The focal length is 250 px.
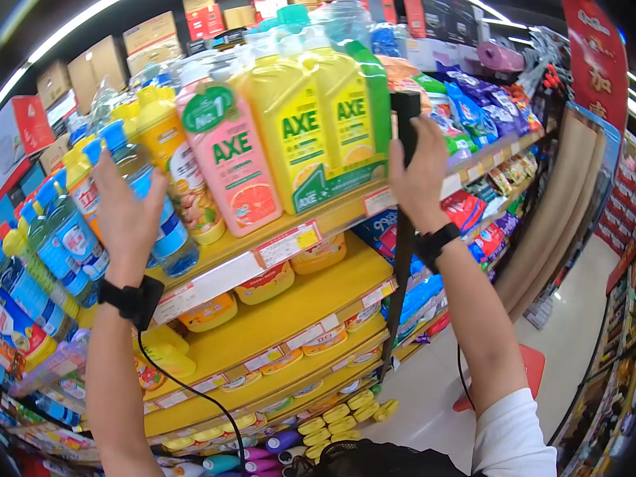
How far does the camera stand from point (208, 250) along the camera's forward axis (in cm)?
33.7

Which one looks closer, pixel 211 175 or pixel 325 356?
pixel 211 175

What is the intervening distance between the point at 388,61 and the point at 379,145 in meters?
0.254

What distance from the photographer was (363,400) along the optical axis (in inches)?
43.77

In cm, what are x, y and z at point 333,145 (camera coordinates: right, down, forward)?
(2.1, -12.7, 31.8)

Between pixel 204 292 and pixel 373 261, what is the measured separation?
42.3cm

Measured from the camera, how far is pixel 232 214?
30.9 cm

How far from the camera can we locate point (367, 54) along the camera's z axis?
0.898 ft

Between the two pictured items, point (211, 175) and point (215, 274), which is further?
point (215, 274)

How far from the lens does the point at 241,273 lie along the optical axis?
32.5 centimetres

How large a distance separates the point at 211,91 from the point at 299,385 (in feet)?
2.630

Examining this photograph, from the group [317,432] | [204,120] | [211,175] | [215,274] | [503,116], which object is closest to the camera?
[204,120]

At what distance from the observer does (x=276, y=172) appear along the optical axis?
1.014 feet

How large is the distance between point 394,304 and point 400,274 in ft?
0.464

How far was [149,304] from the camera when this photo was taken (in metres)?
0.248

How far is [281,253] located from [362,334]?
1.751ft

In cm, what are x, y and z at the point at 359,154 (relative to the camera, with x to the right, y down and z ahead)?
(6.1, -12.4, 34.5)

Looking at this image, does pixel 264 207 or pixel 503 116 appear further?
pixel 503 116

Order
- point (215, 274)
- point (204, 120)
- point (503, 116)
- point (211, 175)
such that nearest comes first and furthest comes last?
point (204, 120)
point (211, 175)
point (215, 274)
point (503, 116)

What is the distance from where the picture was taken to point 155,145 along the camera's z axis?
0.234m

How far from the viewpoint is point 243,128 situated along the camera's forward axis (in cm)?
26.1

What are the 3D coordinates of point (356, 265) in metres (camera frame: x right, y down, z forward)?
(0.097, 0.068, 0.614)

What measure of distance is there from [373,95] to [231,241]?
30.1 cm
